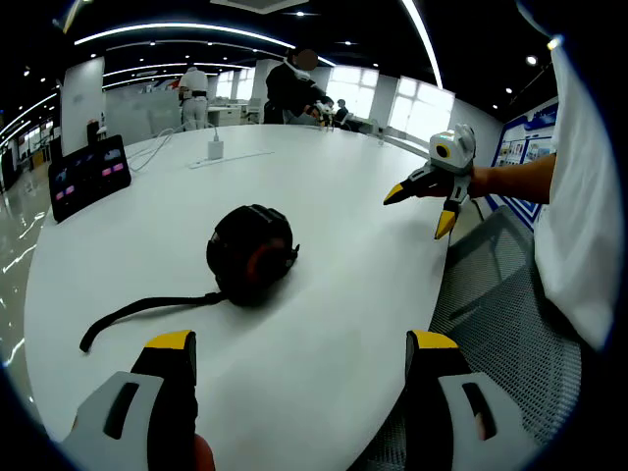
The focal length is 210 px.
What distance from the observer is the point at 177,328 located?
15.3 cm

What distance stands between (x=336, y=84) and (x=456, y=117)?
3.389m

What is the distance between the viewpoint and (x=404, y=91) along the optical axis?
3.860 meters

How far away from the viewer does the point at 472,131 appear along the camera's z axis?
0.774 ft

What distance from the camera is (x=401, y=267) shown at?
0.938 feet

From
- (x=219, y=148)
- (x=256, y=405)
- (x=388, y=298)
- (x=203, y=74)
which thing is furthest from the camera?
(x=203, y=74)

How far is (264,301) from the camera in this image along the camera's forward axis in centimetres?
20.2

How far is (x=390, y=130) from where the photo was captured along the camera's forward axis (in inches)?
164.77

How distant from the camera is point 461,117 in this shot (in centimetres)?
335.5

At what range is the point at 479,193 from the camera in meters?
0.287

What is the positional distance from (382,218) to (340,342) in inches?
11.40

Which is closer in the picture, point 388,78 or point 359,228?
point 359,228

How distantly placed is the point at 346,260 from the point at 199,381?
0.226 m

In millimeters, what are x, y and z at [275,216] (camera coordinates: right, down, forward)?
(-30, -20, 182)

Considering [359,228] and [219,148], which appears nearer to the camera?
[359,228]

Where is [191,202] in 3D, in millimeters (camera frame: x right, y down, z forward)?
(-206, -64, 323)

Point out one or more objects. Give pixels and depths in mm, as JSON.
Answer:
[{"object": "tape measure", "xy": [252, 253], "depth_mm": 164}]

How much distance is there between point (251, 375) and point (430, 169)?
40.1 cm
